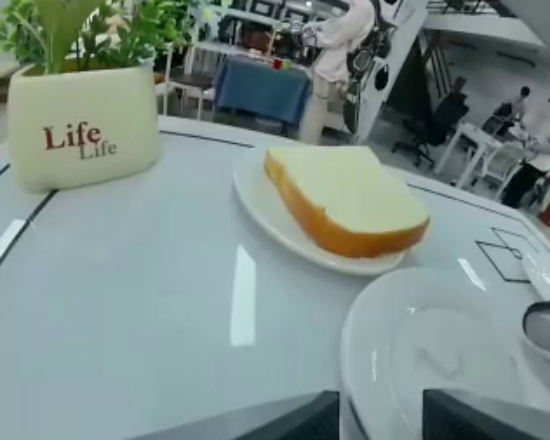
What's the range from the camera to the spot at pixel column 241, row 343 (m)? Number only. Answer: 0.121
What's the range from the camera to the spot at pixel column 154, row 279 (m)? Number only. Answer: 0.146
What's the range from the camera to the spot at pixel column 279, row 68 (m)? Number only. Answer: 1.993
